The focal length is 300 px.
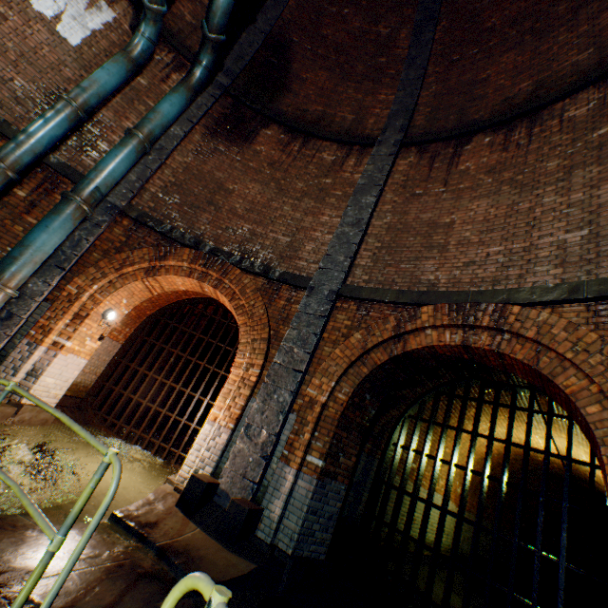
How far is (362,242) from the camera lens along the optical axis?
699 cm

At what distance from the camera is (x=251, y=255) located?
7.41 meters

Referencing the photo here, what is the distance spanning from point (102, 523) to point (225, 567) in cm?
159

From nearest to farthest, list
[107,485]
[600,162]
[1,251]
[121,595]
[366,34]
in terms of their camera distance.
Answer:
[121,595]
[600,162]
[107,485]
[1,251]
[366,34]

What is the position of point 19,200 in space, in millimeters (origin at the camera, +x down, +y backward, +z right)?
(-2131, -6285, -5883)

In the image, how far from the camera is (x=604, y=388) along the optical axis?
3.18m

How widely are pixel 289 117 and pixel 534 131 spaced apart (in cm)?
650

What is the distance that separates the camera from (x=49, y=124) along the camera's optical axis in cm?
625

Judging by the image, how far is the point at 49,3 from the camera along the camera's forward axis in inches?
267

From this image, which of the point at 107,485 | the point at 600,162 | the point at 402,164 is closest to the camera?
the point at 600,162

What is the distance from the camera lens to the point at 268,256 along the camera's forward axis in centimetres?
735

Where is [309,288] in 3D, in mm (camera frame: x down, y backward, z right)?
(-336, -6508, 112)

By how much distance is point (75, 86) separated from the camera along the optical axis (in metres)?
7.07

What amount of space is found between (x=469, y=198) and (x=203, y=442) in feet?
23.3

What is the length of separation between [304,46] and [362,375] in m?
10.8

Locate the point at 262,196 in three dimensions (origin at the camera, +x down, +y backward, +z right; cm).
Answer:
(-290, -819, -111)

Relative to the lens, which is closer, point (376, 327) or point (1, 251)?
point (376, 327)

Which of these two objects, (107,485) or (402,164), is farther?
(402,164)

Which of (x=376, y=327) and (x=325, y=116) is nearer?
(x=376, y=327)

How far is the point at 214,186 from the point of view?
808 cm

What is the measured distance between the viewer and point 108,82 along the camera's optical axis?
6.99 metres

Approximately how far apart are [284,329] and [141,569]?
162 inches

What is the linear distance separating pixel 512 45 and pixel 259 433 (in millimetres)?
11071
